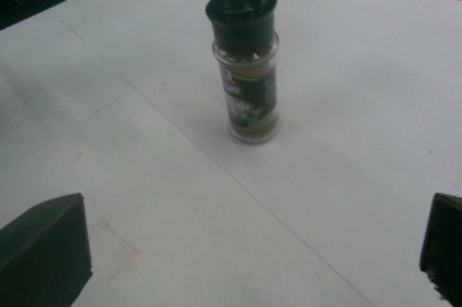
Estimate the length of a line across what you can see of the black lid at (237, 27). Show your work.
True span ≈ 3.4 cm
Endpoints: (214, 27), (272, 27)
Span in the image = 272 - 214 = 58 px
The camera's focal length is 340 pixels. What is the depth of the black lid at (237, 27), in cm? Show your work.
Depth = focal length · true span / span in the image = 340 · 3.4 / 58 = 19.9 cm
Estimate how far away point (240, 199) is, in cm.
23.9
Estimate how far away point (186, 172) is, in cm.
25.9
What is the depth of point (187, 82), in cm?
32.1
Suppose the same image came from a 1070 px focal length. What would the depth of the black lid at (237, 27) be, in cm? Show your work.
Depth = focal length · true span / span in the image = 1070 · 3.4 / 58 = 62.7 cm
